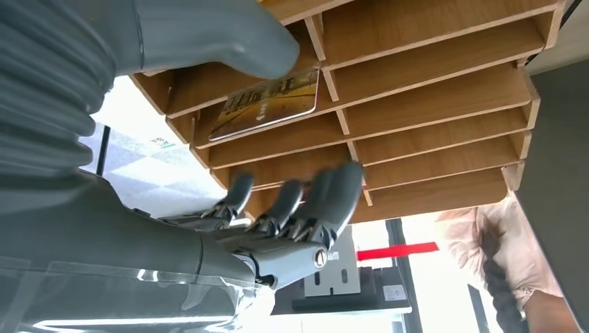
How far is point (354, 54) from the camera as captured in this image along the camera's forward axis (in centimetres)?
14.4

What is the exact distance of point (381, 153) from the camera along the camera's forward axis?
19.4 centimetres

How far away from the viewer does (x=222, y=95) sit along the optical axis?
16.7 centimetres

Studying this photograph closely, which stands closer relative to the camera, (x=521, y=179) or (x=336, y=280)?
(x=521, y=179)

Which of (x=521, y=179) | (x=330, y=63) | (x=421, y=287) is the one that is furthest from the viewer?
(x=421, y=287)

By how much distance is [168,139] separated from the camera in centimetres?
31.1

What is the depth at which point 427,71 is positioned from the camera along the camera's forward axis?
15.4 cm

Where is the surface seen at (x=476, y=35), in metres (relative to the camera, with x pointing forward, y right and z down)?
(0.150, 0.092, -0.068)

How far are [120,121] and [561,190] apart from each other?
1.157 ft

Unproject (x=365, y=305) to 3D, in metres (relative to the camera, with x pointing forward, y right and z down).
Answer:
(1.014, 0.244, 0.462)

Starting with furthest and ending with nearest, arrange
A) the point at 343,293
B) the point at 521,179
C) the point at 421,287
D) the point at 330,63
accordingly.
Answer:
1. the point at 421,287
2. the point at 343,293
3. the point at 521,179
4. the point at 330,63

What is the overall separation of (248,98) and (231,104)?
10 mm

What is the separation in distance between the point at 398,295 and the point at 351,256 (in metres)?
0.206

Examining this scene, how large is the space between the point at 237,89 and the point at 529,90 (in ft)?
0.511

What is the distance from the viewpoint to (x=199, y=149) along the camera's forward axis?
0.203 metres

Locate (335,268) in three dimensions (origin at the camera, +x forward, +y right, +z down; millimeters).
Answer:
(1101, 151, 361)

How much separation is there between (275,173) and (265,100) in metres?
0.081

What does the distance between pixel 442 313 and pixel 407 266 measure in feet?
1.766

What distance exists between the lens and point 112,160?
204.6 cm

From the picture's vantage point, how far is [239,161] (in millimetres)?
204

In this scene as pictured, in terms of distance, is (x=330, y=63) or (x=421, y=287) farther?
(x=421, y=287)

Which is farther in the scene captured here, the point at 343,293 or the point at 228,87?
the point at 343,293

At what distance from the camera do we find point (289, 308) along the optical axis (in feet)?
3.532
